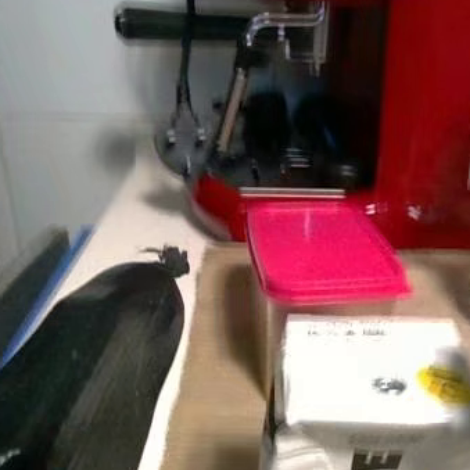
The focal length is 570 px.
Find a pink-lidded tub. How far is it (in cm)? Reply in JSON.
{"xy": [322, 268], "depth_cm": 25.0}
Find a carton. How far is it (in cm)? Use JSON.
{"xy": [376, 445], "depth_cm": 12.1}
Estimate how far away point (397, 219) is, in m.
0.402
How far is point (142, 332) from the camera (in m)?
0.080
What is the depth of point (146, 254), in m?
0.399
